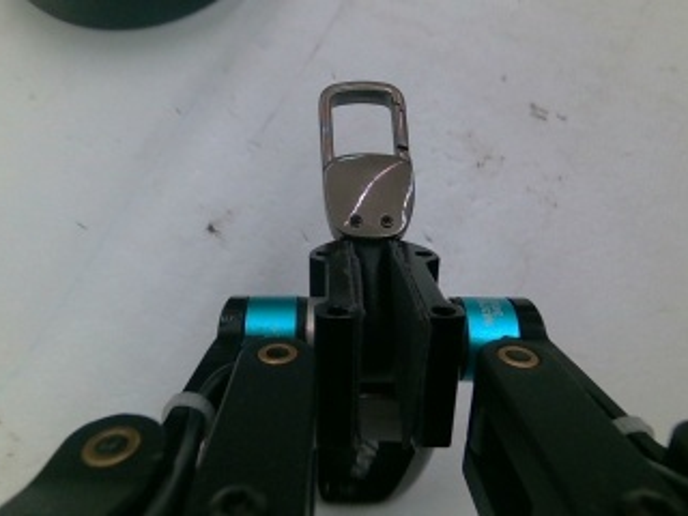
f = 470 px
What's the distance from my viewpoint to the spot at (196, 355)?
The spot at (196, 355) sits about 7.1 inches away.

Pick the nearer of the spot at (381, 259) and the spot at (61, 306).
Looks like the spot at (381, 259).

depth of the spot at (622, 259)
Estimated at 7.3 inches.

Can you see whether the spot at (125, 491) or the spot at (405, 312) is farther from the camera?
It's the spot at (405, 312).

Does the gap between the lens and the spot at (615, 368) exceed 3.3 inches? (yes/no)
Yes.

